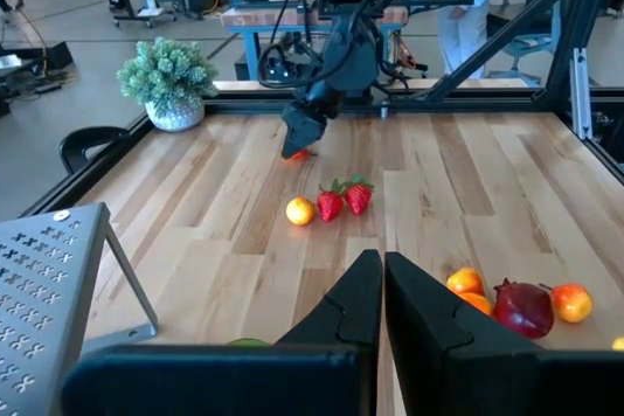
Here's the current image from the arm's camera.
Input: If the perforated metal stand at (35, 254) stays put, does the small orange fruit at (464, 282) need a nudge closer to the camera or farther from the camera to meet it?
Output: Closer.
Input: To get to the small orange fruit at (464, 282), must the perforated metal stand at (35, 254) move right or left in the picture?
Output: Right.
